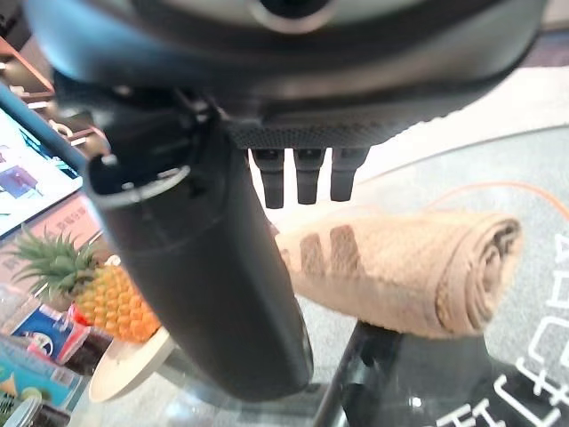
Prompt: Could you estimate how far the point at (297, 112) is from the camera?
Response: roughly 2.3 inches

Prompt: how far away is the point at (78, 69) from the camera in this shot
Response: roughly 1.9 inches

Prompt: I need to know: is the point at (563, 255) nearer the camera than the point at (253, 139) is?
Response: no

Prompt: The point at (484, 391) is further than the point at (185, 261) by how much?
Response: roughly 2.5 inches

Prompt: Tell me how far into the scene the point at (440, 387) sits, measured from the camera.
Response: roughly 5.5 inches

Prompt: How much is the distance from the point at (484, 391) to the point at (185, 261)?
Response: roughly 6.0 inches

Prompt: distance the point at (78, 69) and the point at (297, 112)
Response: roughly 1.6 inches

